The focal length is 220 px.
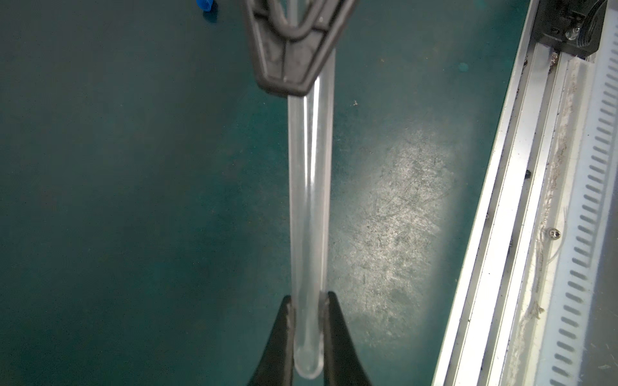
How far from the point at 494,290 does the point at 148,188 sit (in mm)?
371

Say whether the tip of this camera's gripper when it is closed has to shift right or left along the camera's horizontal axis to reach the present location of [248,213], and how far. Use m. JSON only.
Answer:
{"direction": "left", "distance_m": 0.060}

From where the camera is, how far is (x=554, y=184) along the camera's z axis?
23.3 cm

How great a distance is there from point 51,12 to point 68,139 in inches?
6.16

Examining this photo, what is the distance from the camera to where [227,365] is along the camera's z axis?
206mm

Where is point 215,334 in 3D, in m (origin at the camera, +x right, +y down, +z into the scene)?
(-0.087, 0.134, 0.210)

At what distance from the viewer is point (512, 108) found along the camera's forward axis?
0.812 ft

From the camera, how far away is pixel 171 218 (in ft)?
0.739

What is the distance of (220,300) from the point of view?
0.214 metres

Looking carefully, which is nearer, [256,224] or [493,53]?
[256,224]

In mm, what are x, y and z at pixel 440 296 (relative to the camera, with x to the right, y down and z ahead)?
(136, 104, 218)

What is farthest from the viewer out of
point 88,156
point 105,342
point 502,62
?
point 502,62

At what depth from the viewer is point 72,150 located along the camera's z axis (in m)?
0.235

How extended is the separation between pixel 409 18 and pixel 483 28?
0.091 meters

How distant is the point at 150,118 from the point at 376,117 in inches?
9.93

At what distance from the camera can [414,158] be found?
9.37 inches

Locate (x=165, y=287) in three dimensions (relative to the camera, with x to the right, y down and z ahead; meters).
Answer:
(-0.139, 0.095, 0.215)

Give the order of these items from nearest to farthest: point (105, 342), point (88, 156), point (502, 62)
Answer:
point (105, 342) → point (88, 156) → point (502, 62)

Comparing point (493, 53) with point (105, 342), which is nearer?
point (105, 342)

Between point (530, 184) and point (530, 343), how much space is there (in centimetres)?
15.0

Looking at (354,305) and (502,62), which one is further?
(502,62)

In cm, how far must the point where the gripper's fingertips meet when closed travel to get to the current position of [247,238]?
14.1

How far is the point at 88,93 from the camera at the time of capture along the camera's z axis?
0.245 meters

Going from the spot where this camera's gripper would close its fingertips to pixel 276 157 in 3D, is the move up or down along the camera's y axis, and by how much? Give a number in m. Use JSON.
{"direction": "up", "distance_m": 0.080}

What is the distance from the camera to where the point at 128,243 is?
221 mm

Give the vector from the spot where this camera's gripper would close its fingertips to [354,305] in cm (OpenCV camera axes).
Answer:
(4.8, 6.1, 12.0)

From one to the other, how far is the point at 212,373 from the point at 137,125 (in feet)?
0.825
